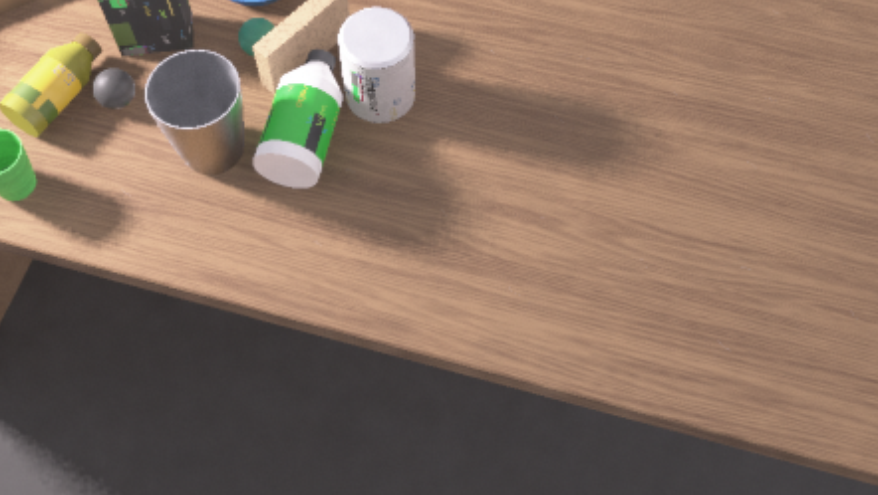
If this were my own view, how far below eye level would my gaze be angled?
Approximately 65°.
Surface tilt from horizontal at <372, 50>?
Approximately 0°.
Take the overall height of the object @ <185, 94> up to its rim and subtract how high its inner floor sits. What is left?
Approximately 4 inches.
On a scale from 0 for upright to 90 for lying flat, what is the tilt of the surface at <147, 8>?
Approximately 0°.
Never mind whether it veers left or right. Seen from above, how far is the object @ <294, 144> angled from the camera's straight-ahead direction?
Approximately 12°.
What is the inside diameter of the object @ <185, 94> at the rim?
Approximately 3 inches.
